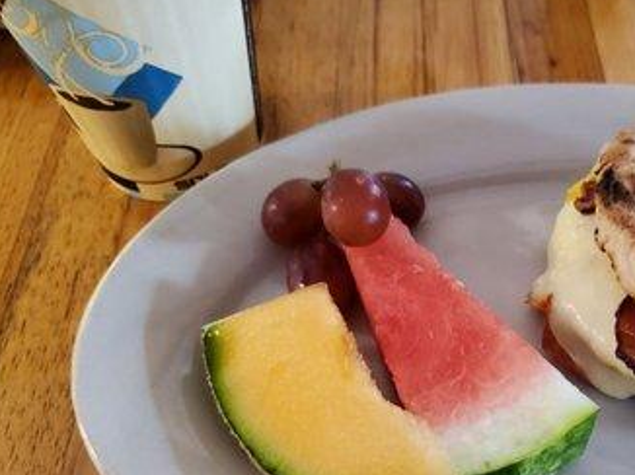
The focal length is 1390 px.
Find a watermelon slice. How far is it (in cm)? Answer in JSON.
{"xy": [470, 372], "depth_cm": 40.5}
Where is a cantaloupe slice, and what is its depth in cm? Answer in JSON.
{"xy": [326, 413], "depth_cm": 38.2}
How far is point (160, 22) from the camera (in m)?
0.421
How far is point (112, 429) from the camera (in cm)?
38.0
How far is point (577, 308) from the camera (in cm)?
42.1
